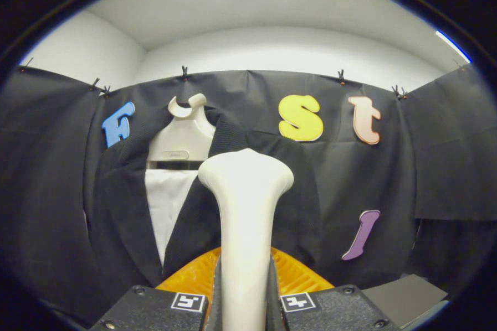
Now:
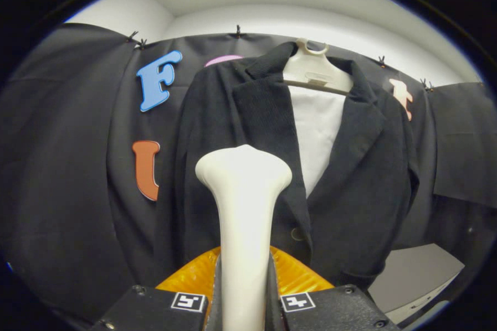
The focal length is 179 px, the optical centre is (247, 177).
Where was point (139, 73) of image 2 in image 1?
[104, 126]
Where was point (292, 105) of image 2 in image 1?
[145, 195]
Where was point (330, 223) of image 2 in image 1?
hidden
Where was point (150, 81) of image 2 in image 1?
[111, 134]
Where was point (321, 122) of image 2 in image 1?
[166, 210]
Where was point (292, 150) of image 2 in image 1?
[141, 238]
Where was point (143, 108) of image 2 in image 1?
hidden
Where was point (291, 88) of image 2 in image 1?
[147, 176]
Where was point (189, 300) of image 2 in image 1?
on the gripper
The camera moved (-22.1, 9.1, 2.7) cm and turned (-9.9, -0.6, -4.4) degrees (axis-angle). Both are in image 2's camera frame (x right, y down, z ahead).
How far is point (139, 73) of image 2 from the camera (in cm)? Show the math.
In image 1: (104, 126)
Lens distortion: too large to triangulate
Depth ≈ 63.5 cm
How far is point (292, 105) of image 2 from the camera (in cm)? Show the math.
In image 1: (145, 195)
Lens distortion: too large to triangulate
Depth ≈ 22.3 cm
